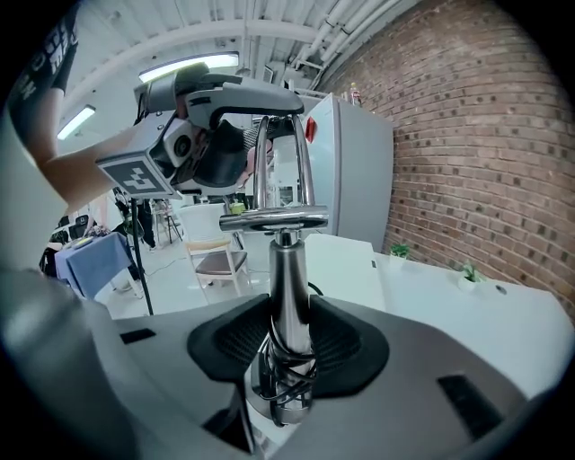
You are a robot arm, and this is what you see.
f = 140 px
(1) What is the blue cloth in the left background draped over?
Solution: The blue cloth is draped over a table.
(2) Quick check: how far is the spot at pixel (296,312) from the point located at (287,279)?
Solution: 2.9 centimetres
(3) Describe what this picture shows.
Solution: A wrist or gripper camera view shows a shiny metal object held upright between dark gripper pads, with another handheld device above it in a white room with a brick wall, a chair and small potted plants.
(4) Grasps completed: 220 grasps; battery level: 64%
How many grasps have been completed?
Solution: 220 grasps have been completed.
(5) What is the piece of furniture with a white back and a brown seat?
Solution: It is a chair.
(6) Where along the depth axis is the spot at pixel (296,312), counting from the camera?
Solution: 9.3 centimetres
